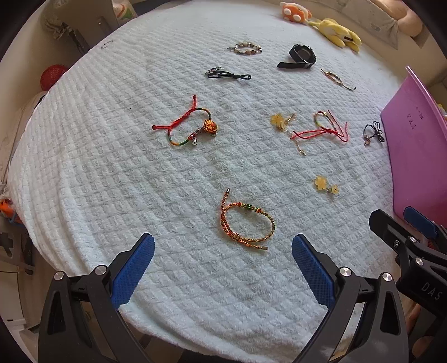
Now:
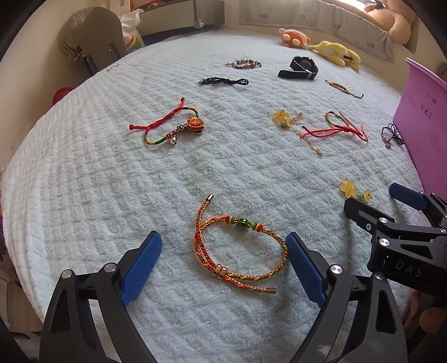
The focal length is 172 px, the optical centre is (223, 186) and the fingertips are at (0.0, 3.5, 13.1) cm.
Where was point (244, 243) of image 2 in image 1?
[249, 219]
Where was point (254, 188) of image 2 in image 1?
[255, 182]
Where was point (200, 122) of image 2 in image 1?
[214, 126]
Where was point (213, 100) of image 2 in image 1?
[221, 98]
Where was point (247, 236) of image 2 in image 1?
[251, 214]
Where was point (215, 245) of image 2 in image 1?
[232, 220]
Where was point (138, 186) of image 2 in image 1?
[174, 181]
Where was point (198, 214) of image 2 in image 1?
[222, 202]
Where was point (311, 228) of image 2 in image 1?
[291, 210]
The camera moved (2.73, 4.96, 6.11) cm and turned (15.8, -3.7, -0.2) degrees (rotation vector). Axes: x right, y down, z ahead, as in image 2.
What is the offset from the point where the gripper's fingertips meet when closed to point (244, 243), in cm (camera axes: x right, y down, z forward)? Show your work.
Same point in image 1: (249, 219)
Lens distortion: small
Corrected for the turn = (249, 219) rotated by (-15.8, 3.7, 0.2) degrees = (264, 273)
Parallax in y = 273 - 243 = 30 px
Pixels from centre = 273 - 186 = 87 px
Depth = (focal length * move down - pixels from centre * move ahead) / parallax = (172 * 4.96 - 87 * 6.11) / 30 = (853.12 - 531.57) / 30 = 321.55 / 30 = 10.7 cm
Right of the camera ~ 1.4 cm
Down from the camera ~ 3.7 cm
From the fingertips = (right, down, depth) - fingertips = (1.4, 3.7, 10.7) - (0.0, 3.5, 13.1) = (1.4, 0.2, -2.4) cm
Between the fingers? yes
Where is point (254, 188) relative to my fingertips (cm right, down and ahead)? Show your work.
Same point in image 1: (255, 182)
Lens distortion: small
Corrected for the turn = (255, 182) rotated by (-15.8, 3.7, 0.2) degrees = (268, 231)
Parallax in y = 231 - 188 = 43 px
Pixels from centre = 231 - 186 = 45 px
Depth = (focal length * move down - pixels from centre * move ahead) / parallax = (172 * 4.96 - 45 * 6.11) / 43 = (853.12 - 274.95) / 43 = 578.17 / 43 = 13.4 cm
Right of the camera = (x - centre x) * depth / focal length = (254 - 223) * 13.4 / 172 = 2.4 cm
Down from the camera = (y - centre y) * depth / focal length = (188 - 186) * 13.4 / 172 = 0.2 cm
From the fingertips = (right, down, depth) - fingertips = (2.4, 0.2, 13.4) - (0.0, 3.5, 13.1) = (2.4, -3.3, 0.3) cm
Between the fingers? no
